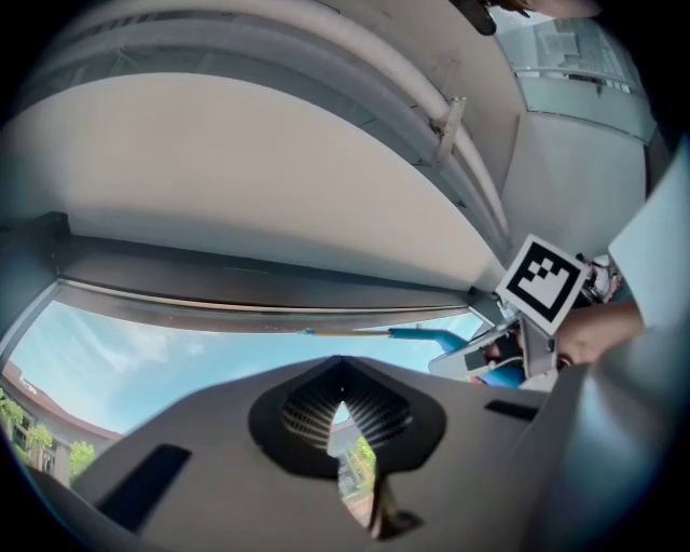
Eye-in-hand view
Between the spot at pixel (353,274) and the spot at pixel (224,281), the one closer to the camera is the spot at pixel (224,281).
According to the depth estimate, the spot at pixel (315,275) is 0.351 m from the camera.
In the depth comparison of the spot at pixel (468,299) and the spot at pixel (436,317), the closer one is the spot at pixel (436,317).
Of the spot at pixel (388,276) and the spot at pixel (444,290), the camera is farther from the spot at pixel (444,290).
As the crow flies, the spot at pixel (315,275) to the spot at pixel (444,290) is 0.649 m.
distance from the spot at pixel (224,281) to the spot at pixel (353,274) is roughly 0.283 m
